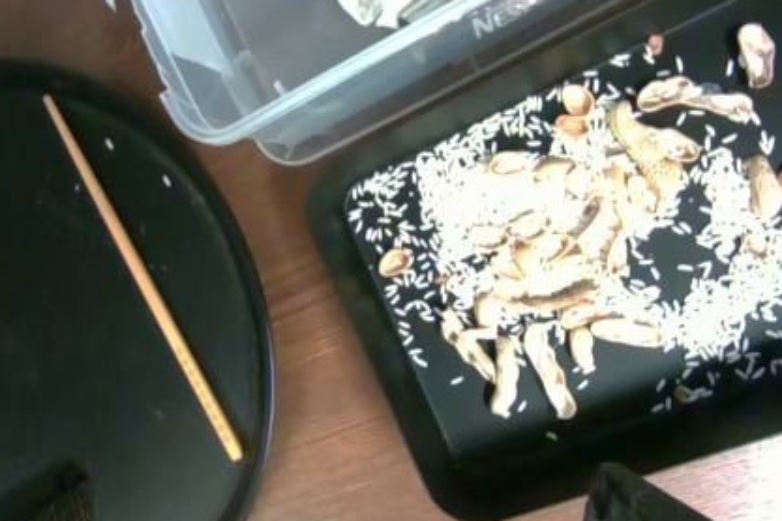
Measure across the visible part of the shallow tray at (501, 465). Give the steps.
Actual size ~ 19.8 cm
Edge pixels: (561, 45), (737, 442)
Apparent size = sqrt((737 - 561)**2 + (442 - 45)**2) = 434 px
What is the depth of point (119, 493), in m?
0.38
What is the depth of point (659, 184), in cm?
28.5
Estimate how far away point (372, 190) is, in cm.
32.1
